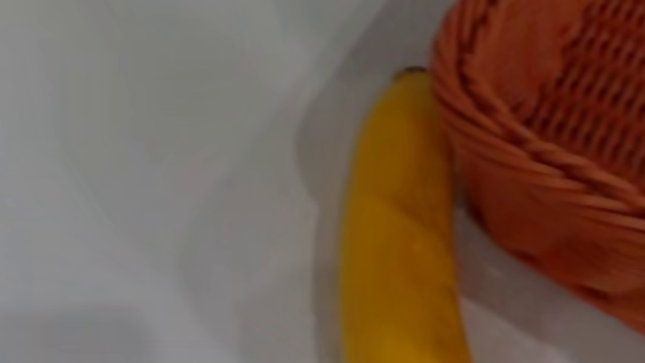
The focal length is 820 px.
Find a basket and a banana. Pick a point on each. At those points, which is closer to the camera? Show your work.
Basket: at (556, 107), depth ≈ 32.5 cm
Banana: at (401, 254), depth ≈ 27.0 cm
Compare the depths: 27.0 < 32.5
Closer: banana
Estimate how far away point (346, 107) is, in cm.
34.1
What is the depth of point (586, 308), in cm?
29.5
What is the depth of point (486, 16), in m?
0.248
